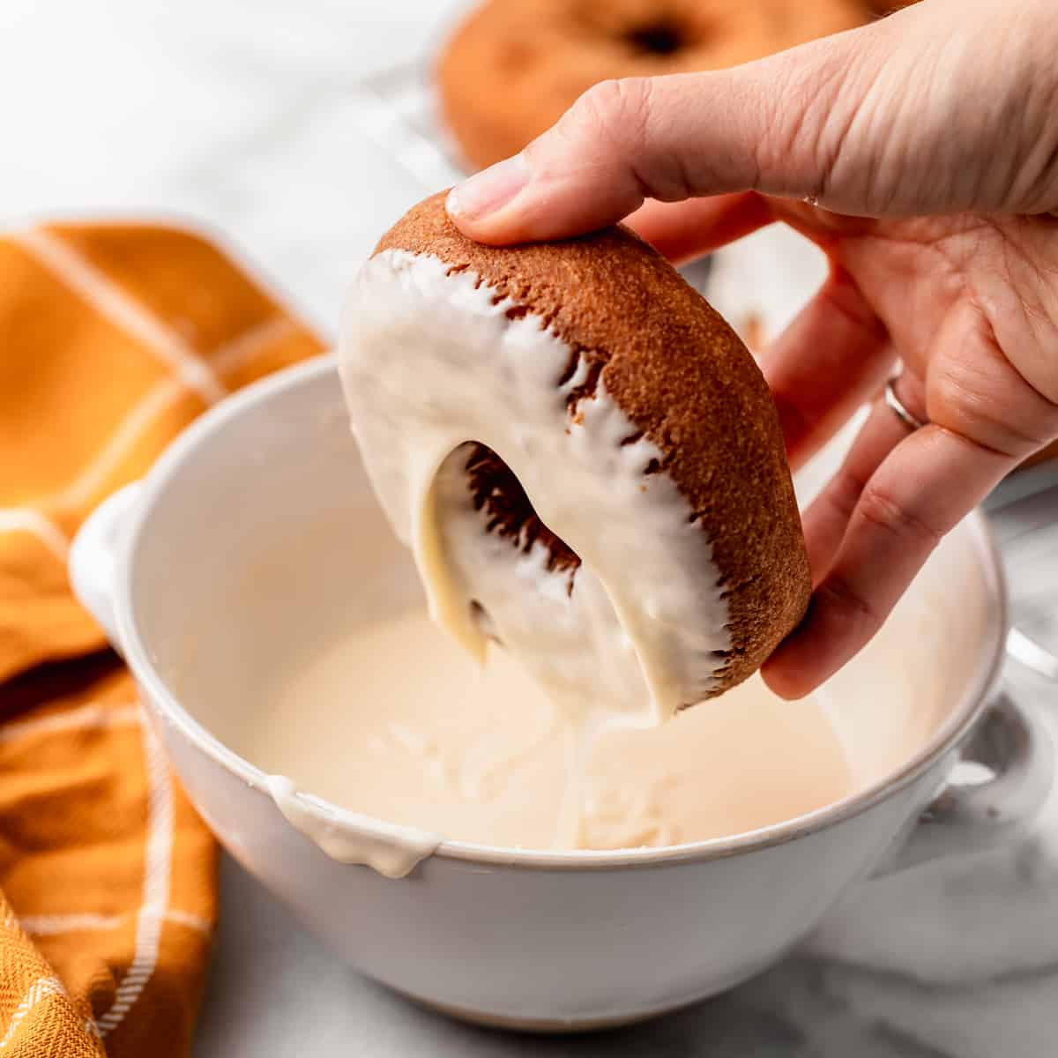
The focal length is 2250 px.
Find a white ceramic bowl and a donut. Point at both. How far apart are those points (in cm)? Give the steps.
White ceramic bowl: pixel (464, 893), depth ≈ 34.6 cm
Donut: pixel (576, 460), depth ≈ 34.4 cm
Difference across the image ≈ 6.9 cm
Depth difference = 34.6 − 34.4 = 0.2 cm
Distance = √(difference across the image² + depth difference²) = √(6.9² + 0.2²) = 6.9 cm
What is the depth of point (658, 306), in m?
0.34
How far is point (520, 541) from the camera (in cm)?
39.9
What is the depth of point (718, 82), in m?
0.35
